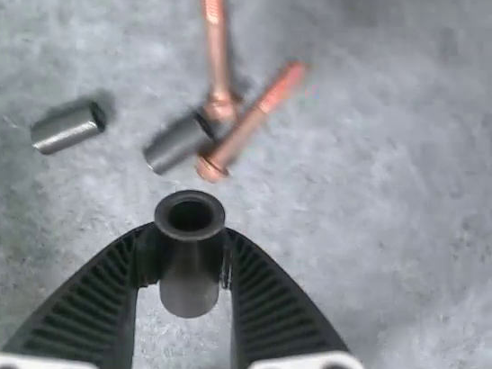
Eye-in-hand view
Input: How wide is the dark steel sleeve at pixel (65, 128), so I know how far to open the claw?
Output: 1.8 centimetres.
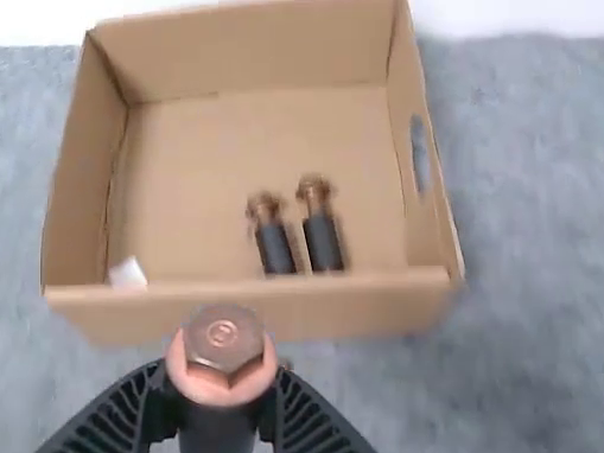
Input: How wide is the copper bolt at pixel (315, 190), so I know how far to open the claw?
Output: 2.0 centimetres.
